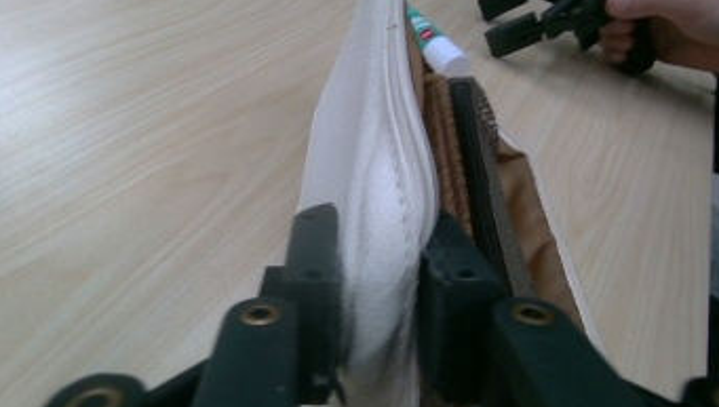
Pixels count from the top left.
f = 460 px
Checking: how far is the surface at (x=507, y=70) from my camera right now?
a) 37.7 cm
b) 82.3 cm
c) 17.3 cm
a
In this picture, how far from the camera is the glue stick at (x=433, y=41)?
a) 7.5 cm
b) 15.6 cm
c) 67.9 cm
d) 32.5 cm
d
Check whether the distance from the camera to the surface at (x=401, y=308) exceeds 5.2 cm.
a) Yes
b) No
a
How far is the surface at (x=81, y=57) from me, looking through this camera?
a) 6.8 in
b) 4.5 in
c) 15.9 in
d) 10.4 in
d
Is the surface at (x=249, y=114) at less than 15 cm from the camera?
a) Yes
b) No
b
